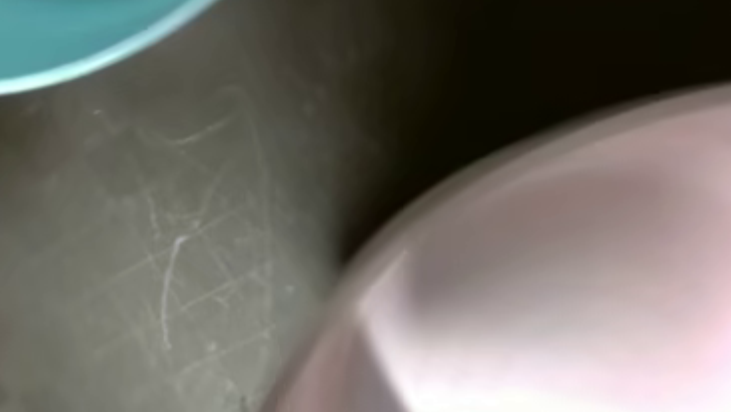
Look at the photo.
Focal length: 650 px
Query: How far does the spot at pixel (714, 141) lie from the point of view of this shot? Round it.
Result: 4in
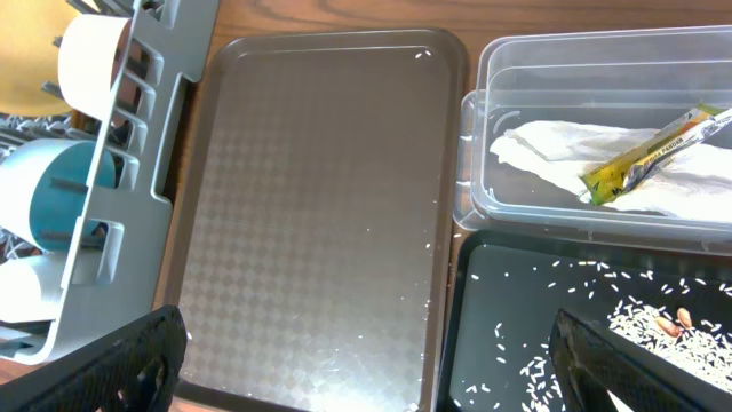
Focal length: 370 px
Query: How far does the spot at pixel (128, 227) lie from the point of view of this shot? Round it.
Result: 15in
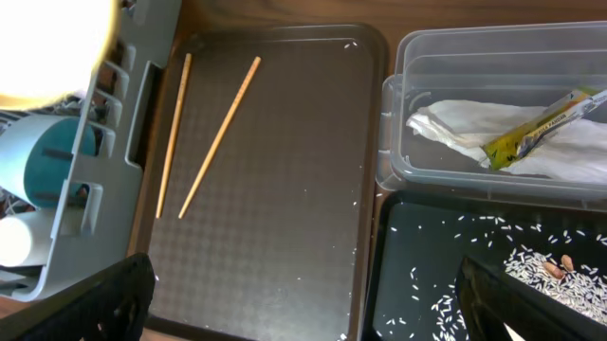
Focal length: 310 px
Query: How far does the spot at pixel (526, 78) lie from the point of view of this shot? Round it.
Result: 12in
